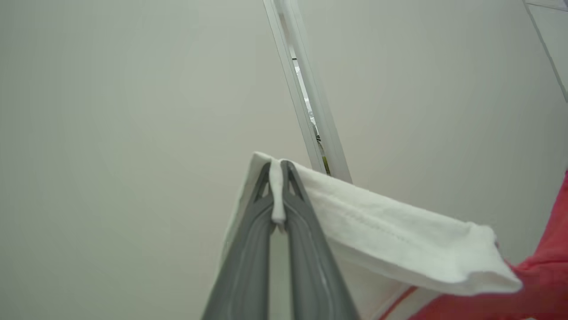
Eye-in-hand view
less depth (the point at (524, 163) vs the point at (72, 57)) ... the point at (72, 57)
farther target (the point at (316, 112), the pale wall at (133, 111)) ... the point at (316, 112)
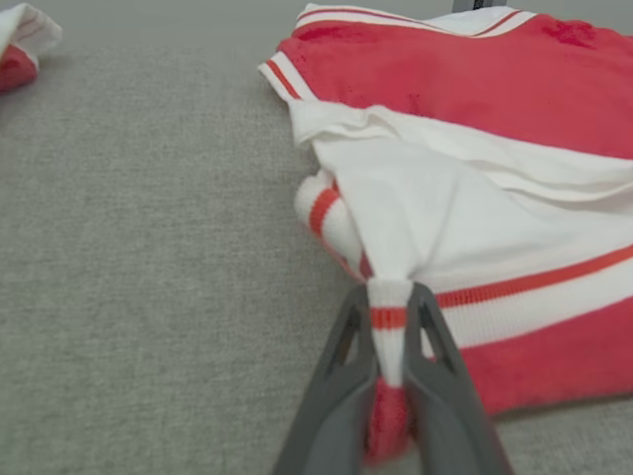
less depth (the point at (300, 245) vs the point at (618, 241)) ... the point at (618, 241)
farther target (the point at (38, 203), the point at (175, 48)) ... the point at (175, 48)
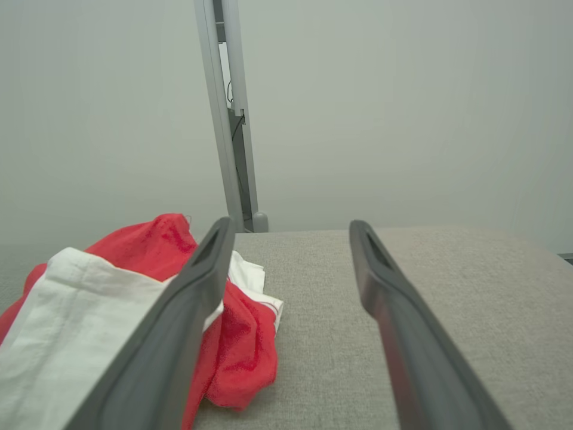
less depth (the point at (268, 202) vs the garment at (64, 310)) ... the garment at (64, 310)
